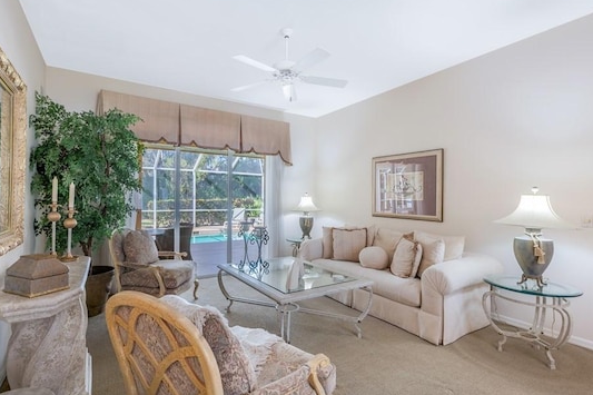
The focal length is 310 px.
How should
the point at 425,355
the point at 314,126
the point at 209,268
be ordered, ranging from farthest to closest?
1. the point at 314,126
2. the point at 209,268
3. the point at 425,355

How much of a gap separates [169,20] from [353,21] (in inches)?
63.2

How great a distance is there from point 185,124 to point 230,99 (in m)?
0.86

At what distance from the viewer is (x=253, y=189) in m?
5.44

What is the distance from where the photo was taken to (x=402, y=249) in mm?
3381

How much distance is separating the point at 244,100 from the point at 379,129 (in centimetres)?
215

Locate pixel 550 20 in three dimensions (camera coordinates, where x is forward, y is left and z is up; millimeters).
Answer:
(2898, -2220, 1547)

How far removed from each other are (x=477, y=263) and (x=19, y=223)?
388 cm

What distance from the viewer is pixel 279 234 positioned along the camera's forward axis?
5490 mm

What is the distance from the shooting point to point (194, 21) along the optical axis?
2.78 m

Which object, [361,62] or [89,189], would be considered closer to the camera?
[89,189]

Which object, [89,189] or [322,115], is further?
[322,115]

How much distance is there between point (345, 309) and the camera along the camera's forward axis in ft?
11.7

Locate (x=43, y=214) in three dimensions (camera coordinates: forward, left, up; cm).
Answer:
(317, 265, -18)

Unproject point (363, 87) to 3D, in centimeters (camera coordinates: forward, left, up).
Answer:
(441, -91, 151)

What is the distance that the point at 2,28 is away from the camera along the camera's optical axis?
2046 mm

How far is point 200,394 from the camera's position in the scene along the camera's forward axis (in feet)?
3.50

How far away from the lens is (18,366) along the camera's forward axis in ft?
5.22

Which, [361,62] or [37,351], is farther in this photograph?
[361,62]

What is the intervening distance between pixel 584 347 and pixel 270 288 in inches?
108

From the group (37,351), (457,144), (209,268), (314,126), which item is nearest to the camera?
(37,351)

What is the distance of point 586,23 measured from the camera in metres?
2.84

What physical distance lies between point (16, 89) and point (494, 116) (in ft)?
13.9
